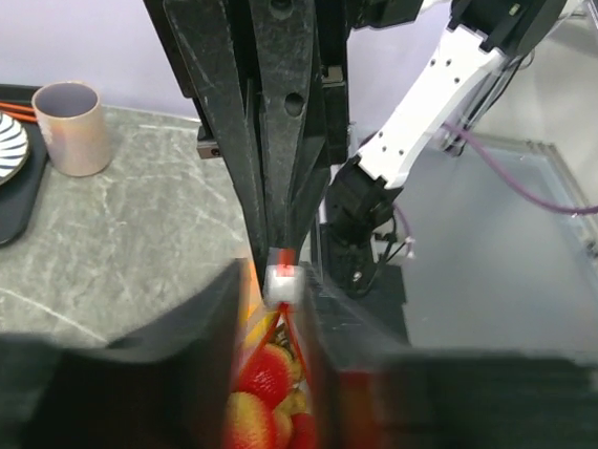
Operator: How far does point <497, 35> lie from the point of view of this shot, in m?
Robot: 0.419 meters.
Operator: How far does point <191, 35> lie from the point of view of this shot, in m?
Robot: 0.141 meters.
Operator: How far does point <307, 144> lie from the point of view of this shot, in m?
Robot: 0.180 meters.
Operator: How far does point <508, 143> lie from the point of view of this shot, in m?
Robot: 0.948 meters.
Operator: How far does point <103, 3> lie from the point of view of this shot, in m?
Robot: 0.650 meters.
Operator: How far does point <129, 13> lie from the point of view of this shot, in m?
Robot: 0.664 meters.
